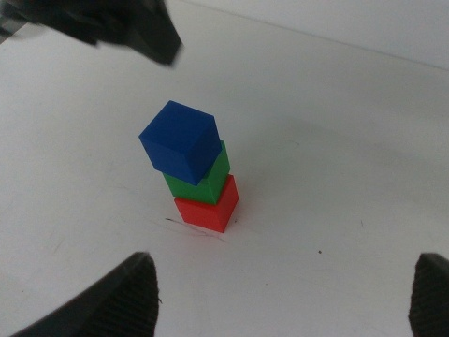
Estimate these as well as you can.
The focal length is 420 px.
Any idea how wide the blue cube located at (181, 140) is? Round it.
About 0.07m
